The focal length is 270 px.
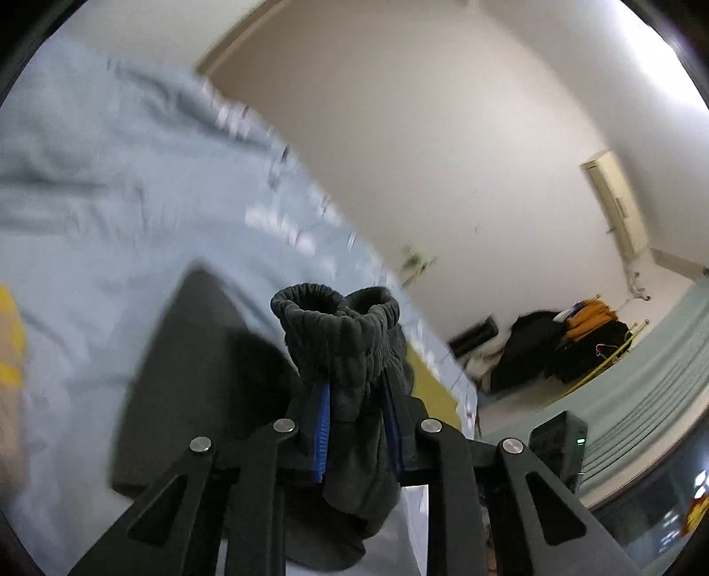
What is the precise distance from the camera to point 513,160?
1.444 metres

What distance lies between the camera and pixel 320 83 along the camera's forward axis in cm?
157.1

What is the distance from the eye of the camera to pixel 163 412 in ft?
0.543

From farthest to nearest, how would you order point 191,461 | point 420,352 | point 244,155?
point 420,352 → point 244,155 → point 191,461

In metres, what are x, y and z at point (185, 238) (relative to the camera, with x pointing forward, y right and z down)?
(0.297, -0.212, -0.083)

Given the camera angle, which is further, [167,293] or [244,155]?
[244,155]

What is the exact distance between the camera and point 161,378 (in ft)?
0.602

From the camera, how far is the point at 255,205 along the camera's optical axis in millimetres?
537

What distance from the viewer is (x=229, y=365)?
0.239m

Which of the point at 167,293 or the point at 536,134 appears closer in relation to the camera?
the point at 167,293

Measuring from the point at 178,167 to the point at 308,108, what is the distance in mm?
1775

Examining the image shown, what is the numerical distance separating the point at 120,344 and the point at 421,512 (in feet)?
1.628

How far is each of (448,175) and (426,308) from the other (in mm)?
967

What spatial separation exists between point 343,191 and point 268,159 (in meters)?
1.208

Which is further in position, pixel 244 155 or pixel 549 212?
pixel 549 212

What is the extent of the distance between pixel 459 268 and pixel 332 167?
1160 millimetres

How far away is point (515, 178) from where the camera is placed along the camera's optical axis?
58.55 inches

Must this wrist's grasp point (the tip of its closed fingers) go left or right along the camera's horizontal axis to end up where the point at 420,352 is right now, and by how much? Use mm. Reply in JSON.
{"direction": "right", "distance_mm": 199}

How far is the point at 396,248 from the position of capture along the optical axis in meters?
1.886

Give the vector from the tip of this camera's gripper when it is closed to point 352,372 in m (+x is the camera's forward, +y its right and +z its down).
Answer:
(-0.017, 0.001, -0.005)

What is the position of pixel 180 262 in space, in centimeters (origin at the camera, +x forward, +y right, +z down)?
(27.5, -20.2, -4.9)

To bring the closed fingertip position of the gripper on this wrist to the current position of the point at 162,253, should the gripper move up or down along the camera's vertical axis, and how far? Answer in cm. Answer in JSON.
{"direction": "up", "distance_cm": 9.4}

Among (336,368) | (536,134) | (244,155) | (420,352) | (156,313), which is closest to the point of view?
(336,368)

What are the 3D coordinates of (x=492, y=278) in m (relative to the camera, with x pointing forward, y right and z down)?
(1.753, 1.003, -0.174)

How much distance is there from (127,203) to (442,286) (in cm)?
188.7

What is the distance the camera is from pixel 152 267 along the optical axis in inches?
9.67

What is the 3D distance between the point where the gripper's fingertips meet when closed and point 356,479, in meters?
0.055
